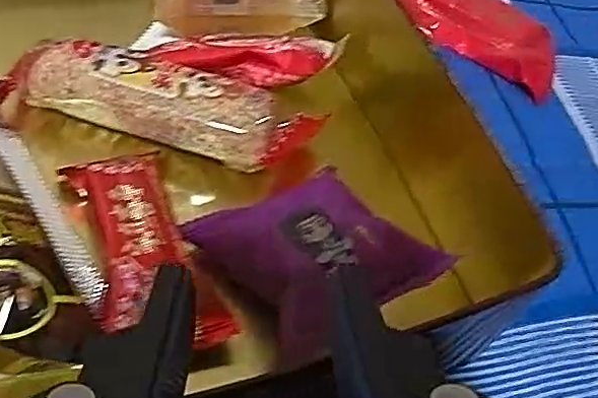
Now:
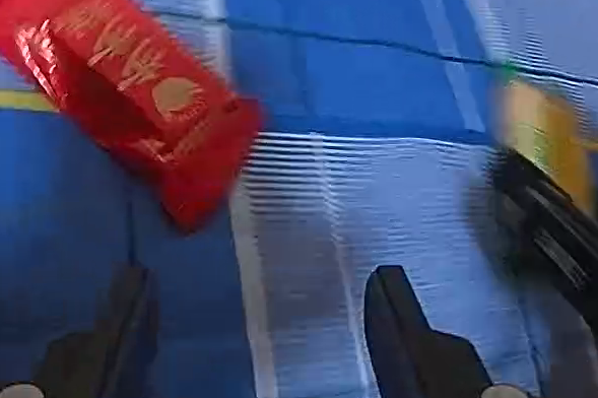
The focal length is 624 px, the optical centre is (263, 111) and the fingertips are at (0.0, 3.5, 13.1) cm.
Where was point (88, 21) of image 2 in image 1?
out of view
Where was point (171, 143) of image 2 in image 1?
[516, 46]
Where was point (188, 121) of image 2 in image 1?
[520, 36]
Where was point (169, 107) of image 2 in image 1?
[507, 28]
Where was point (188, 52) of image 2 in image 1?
[502, 2]
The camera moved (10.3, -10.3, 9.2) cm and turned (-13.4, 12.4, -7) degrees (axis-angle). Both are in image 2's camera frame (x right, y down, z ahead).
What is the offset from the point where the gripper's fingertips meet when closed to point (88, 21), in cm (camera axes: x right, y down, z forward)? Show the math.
In image 1: out of view, so can't triangulate
Depth ~ 22.6 cm
Right of the camera ~ -6.6 cm
Down from the camera ~ -3.4 cm
From the fingertips = (right, down, depth) - fingertips = (-6.6, -3.4, 22.6) - (0.0, 3.5, 13.1) = (-6.6, -6.9, 9.5) cm
If I closed now, would that point be between the fingertips? no
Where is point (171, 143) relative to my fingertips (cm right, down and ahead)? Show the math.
In image 1: (516, 46)
Lens distortion: too large to triangulate
Depth ~ 21.4 cm
Right of the camera = (x - centre x) * depth / focal length = (171 - 263) * 21.4 / 624 = -3.2 cm
Down from the camera = (y - centre y) * depth / focal length = (143 - 111) * 21.4 / 624 = 1.1 cm
From the fingertips = (right, down, depth) - fingertips = (-3.2, 1.1, 21.4) - (0.0, 3.5, 13.1) = (-3.2, -2.4, 8.3) cm
If I closed now, would that point be between the fingertips? no
